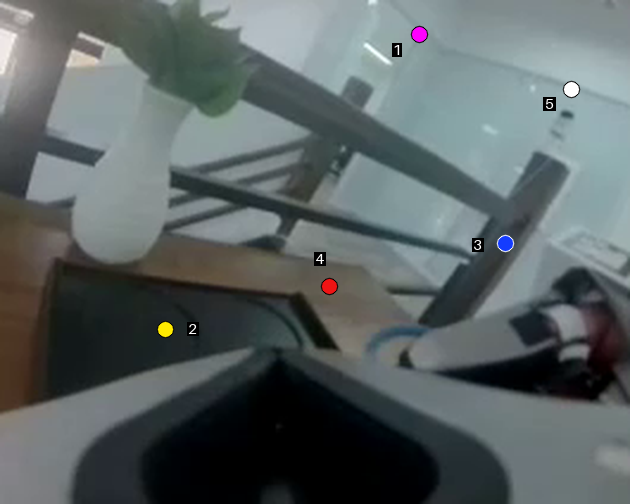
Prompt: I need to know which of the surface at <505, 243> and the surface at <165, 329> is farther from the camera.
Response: the surface at <505, 243>

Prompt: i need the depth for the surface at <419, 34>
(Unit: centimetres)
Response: 390 cm

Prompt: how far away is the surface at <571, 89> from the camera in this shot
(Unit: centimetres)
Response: 304 cm

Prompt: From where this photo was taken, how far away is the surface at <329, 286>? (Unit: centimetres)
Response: 67 cm

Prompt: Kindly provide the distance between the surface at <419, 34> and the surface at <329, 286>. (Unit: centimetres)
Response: 441 cm

